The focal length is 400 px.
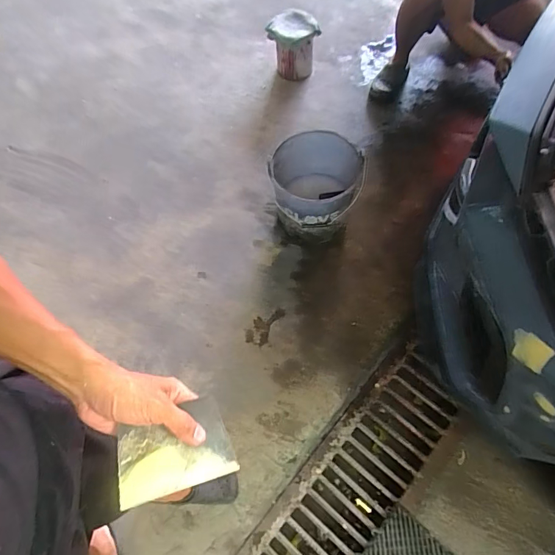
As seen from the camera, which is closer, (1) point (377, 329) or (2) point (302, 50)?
(1) point (377, 329)

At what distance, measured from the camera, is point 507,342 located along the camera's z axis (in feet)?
2.608

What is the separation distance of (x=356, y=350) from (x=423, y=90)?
1.319 meters

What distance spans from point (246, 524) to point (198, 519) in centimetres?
13.8

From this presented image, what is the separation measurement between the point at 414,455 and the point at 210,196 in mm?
1194

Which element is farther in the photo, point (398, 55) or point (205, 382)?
point (398, 55)

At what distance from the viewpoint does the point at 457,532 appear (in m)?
1.114

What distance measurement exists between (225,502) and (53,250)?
3.852 ft

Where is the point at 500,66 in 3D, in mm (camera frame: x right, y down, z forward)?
(767, -727, 1367)

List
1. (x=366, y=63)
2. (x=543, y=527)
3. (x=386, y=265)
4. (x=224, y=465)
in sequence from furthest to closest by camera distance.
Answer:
(x=366, y=63) → (x=386, y=265) → (x=543, y=527) → (x=224, y=465)

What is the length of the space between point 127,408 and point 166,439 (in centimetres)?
6.5

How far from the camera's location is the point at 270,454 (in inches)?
48.10

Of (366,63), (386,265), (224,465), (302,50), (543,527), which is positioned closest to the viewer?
(224,465)

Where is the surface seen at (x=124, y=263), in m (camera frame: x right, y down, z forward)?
(-0.594, -0.053, 1.545)

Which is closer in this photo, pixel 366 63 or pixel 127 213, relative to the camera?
pixel 127 213

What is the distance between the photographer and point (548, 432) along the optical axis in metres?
0.800

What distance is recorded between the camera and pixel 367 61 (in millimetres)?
1969

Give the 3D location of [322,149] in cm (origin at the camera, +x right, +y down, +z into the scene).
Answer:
(16.0, -45.1, 139.7)

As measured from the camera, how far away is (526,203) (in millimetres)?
776

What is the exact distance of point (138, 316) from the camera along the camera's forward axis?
141.4 centimetres

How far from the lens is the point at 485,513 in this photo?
113.7 cm

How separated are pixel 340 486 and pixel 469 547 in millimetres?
376

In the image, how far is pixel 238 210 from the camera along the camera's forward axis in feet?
5.249
